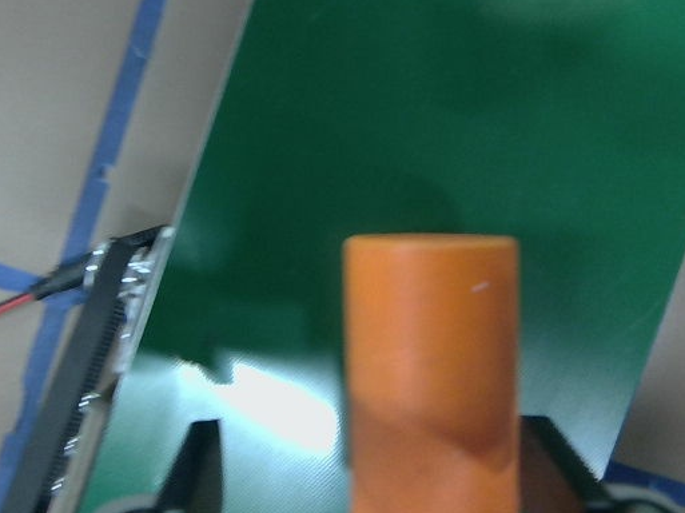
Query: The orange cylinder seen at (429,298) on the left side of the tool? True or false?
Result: false
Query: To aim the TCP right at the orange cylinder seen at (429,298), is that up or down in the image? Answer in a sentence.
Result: Judging by the wrist camera, the tool tip reaches alignment with the orange cylinder seen at (429,298) by moving up.
